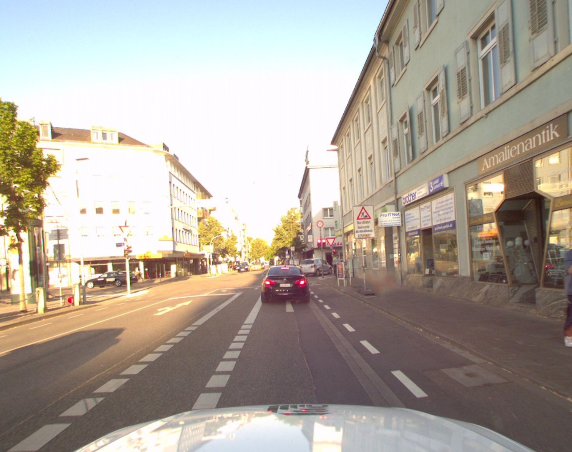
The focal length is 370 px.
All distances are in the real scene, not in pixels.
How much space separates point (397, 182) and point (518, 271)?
280 inches

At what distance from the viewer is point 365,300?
12.4 metres

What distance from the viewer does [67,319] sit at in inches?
521

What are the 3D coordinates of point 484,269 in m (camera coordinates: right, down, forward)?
(5.74, 1.25, 10.54)

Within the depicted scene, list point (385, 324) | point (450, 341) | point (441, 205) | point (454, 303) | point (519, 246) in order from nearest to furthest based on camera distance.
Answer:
point (450, 341) < point (385, 324) < point (519, 246) < point (454, 303) < point (441, 205)

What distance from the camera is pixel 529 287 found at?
8.63 m

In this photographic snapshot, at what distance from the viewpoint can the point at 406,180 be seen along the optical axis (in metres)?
15.5

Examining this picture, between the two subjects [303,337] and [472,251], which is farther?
[472,251]

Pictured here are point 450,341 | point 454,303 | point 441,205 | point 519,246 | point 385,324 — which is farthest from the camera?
point 441,205

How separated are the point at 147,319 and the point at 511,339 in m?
9.05

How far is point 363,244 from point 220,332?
17.5 metres

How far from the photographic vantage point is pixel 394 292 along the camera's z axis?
46.3 feet

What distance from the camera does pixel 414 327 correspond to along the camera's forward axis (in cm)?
755

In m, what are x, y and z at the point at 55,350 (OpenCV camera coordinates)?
(-4.39, 2.36, 7.03)

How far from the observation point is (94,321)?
37.6ft

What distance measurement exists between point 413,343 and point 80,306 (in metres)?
15.9

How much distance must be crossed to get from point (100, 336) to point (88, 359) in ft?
7.40

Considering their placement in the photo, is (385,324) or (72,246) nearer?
(385,324)

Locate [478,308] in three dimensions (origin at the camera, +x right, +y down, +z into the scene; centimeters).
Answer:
(479, 201, 898)

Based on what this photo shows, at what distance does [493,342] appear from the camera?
18.4 feet

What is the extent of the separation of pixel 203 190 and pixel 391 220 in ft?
203

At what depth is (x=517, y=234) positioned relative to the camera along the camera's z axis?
416 inches

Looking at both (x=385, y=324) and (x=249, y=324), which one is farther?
(x=249, y=324)
